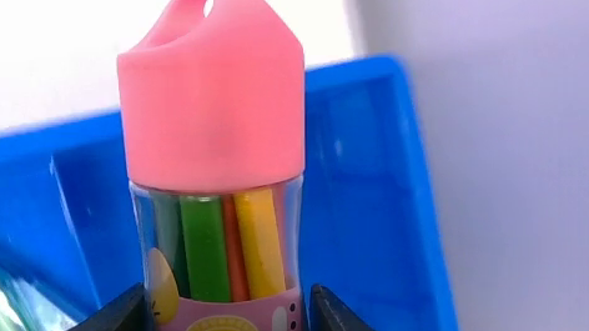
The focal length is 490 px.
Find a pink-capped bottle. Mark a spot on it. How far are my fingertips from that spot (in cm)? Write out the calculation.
Where the fingertips would meet: at (230, 296), depth ≈ 14.9 cm
Pink-capped bottle: at (211, 86), depth ≈ 9.7 cm
Ahead = object depth - fingertip depth = 9.7 - 14.9 = -5.2 cm
Right of the fingertips ≈ -0.2 cm
Down from the fingertips ≈ -4.8 cm
Total distance = sqrt(ahead^2 + right^2 + down^2) = sqrt((-5.2)^2 + (-0.2)^2 + (-4.8)^2) = 7.1 cm
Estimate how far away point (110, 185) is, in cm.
27.1
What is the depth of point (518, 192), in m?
0.286
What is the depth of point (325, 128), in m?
0.302
